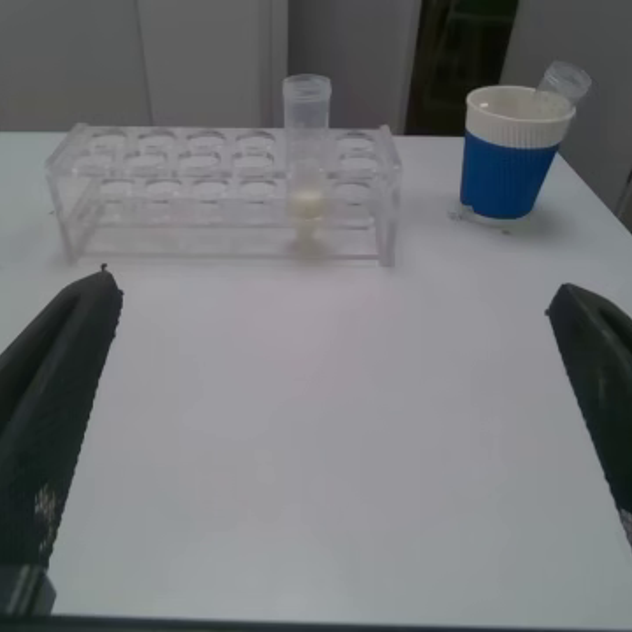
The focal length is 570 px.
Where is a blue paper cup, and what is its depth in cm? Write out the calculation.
Pixel: (524, 146)
Endpoints: (512, 220), (522, 87)
Apparent size = sqrt((522 - 512)**2 + (220 - 87)**2) = 133 px
Real size ~ 10.3 cm
Distance from the camera = focal length * real size / apparent size = 570 * 10.3 / 133 = 44.1 cm
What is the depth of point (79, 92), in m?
1.332
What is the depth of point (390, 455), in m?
0.285
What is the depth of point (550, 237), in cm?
44.4
